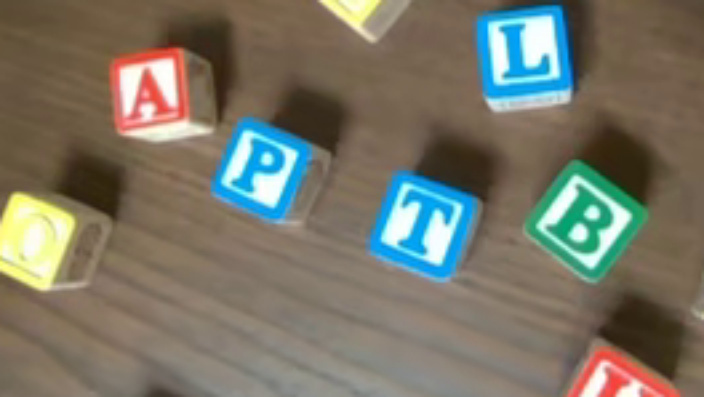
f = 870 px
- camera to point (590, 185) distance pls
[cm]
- ~28.5cm
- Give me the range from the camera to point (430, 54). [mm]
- ~330mm
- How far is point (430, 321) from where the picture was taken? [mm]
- ~326mm
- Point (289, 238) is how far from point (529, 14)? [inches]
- ~4.9in
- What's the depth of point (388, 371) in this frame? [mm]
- ~329mm
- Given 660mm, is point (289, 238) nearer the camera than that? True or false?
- True
